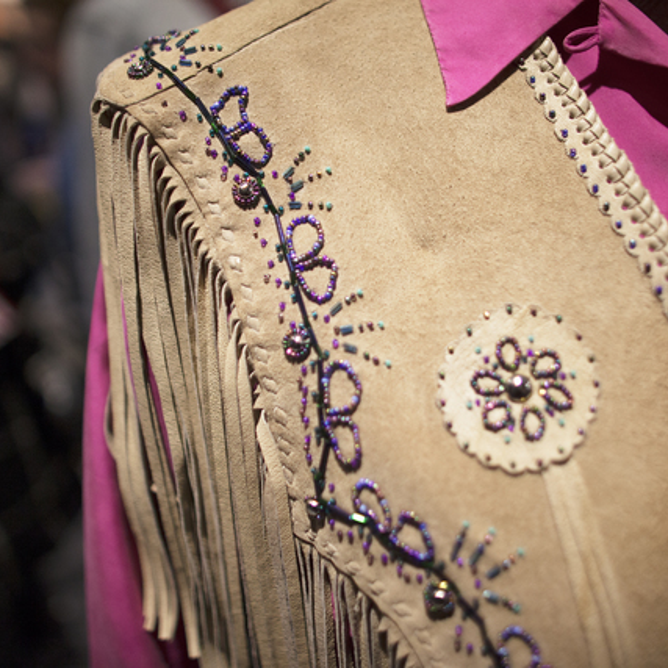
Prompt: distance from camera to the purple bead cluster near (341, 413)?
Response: Roughly 24.6 cm

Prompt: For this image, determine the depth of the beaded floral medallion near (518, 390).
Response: Roughly 24.4 cm

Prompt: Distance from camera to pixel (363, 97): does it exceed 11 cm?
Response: Yep

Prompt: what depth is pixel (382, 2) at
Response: Roughly 29.2 cm

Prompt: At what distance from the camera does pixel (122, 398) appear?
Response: Roughly 30.5 cm

